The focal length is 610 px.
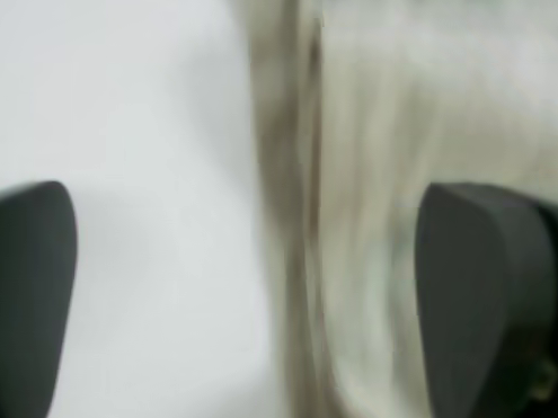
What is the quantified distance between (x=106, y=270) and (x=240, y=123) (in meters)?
0.059

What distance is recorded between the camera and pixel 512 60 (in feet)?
0.543

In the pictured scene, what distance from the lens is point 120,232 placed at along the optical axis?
0.593ft

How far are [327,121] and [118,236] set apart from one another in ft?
0.230

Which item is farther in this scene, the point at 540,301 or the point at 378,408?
the point at 378,408

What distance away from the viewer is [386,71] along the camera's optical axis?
6.29 inches

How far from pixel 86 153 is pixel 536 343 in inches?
5.61

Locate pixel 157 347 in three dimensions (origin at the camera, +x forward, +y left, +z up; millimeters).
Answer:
(179, 36, -41)

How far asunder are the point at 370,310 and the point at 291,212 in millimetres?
36

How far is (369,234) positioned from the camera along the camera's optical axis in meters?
0.172

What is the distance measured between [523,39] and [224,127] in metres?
0.084

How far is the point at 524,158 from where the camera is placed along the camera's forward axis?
0.167m

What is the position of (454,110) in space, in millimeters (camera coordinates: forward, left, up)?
(163, -45, 25)

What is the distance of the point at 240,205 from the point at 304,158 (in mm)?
23

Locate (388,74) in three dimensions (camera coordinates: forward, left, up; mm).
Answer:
(160, -28, 34)

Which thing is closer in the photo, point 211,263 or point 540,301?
point 540,301

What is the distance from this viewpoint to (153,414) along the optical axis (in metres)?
0.178

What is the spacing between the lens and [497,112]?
0.164 metres

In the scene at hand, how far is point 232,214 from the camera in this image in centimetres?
17.9

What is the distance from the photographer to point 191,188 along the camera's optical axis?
0.180m
